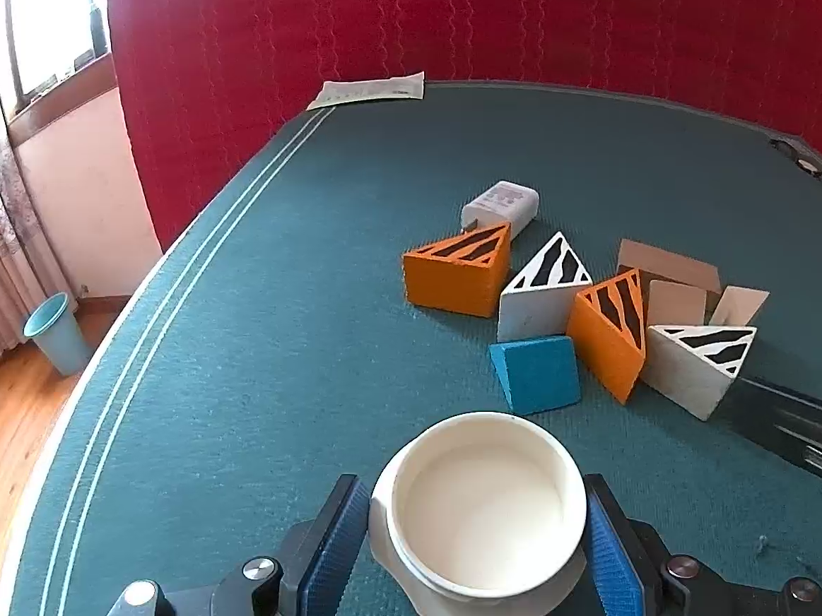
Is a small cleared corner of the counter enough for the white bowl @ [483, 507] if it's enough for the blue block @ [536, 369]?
no

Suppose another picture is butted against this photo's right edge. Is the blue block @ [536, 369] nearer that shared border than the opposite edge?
yes

